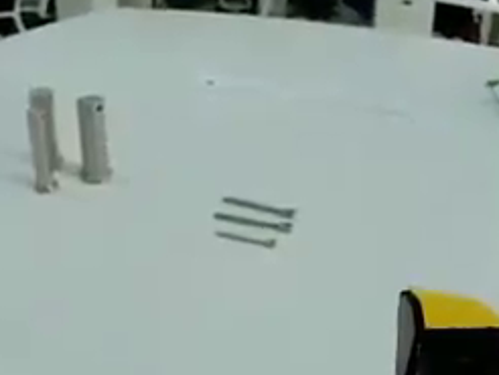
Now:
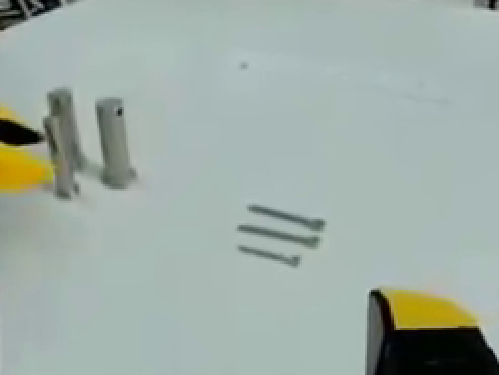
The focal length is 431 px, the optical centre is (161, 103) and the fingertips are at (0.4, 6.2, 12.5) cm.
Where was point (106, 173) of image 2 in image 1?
[84, 170]
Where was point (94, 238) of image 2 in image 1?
[72, 227]
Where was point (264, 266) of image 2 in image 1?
[241, 250]
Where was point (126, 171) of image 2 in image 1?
[104, 168]
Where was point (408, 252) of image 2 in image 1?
[379, 238]
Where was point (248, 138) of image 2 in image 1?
[219, 143]
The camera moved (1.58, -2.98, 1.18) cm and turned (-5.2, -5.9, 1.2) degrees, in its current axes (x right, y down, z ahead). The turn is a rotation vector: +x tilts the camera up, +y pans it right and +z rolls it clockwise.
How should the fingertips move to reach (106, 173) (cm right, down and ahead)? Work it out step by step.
In image 1: (84, 170)
Lens distortion: small
With the camera's turn undone = (84, 170) rotated by (5.2, 5.9, -1.2) degrees = (131, 131)
Parallax in y = 131 - 173 = -42 px
Pixels from centre = 131 - 103 = 28 px
Depth = (focal length × move down - pixels from centre × move ahead) / parallax = (431 × (-2.98) - 28 × 1.18) / (-42) = (-1284.38 - 33.04) / (-42) = -1317.42 / (-42) = 31.4 cm
Right of the camera = (x - centre x) × depth / focal length = (106 - 161) × 31.4 / 431 = -4.0 cm
Down from the camera = (y - centre y) × depth / focal length = (173 - 103) × 31.4 / 431 = 5.1 cm
From the fingertips = (right, down, depth) - fingertips = (-4.0, 5.1, 31.4) - (0.4, 6.2, 12.5) = (-4.4, -1.1, 18.9) cm
Would the fingertips close on that exact spot? no
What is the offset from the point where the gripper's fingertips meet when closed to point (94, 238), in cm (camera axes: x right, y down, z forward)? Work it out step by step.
In image 1: (72, 227)
Lens distortion: small
With the camera's turn undone = (72, 227) rotated by (5.2, 5.9, -1.2) degrees = (121, 185)
Parallax in y = 185 - 238 = -53 px
Pixels from centre = 185 - 103 = 82 px
Depth = (focal length × move down - pixels from centre × move ahead) / parallax = (431 × (-2.98) - 82 × 1.18) / (-53) = (-1284.38 - 96.76) / (-53) = -1381.14 / (-53) = 26.1 cm
Right of the camera ≈ -4.2 cm
Down from the camera ≈ 8.5 cm
From the fingertips = (right, down, depth) - fingertips = (-4.2, 8.5, 26.1) - (0.4, 6.2, 12.5) = (-4.6, 2.3, 13.6) cm
Would the fingertips close on that exact spot? no
